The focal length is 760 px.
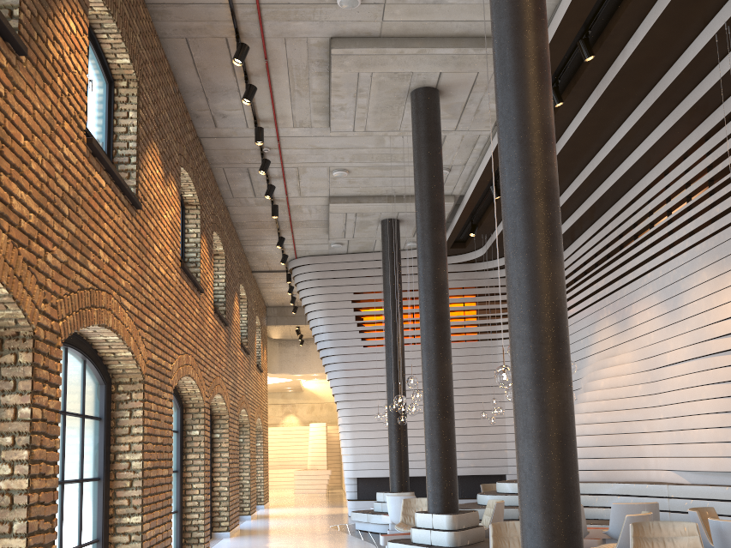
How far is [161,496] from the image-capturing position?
26.1 feet

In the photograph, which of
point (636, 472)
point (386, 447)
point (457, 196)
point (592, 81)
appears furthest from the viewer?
point (386, 447)

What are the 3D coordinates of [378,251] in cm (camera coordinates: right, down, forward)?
(30, -51, 1791)

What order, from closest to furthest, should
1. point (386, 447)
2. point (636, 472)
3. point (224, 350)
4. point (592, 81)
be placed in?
1. point (592, 81)
2. point (636, 472)
3. point (224, 350)
4. point (386, 447)

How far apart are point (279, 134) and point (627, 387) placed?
21.2ft

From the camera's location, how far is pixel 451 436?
885cm

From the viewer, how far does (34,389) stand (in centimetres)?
460

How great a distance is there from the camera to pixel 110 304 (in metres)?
6.37

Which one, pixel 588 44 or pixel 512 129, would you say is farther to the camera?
pixel 588 44

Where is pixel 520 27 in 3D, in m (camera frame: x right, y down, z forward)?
(1.02, -1.61, 5.14)

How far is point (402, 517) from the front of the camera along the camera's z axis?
10731 millimetres

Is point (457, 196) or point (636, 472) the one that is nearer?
point (636, 472)

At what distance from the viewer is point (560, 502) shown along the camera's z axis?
4.41 meters

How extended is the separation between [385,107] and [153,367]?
4.77m

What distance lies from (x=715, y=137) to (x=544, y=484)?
667cm

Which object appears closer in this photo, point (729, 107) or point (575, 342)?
point (729, 107)

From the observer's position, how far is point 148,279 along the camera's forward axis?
25.6 feet

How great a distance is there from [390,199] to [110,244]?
8226mm

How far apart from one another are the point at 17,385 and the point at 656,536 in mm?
5260

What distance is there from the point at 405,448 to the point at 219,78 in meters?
7.60

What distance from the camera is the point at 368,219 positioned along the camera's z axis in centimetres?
1510

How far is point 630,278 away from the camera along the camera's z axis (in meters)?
11.8

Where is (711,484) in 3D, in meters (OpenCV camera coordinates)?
(4.36, 2.65, 9.32)
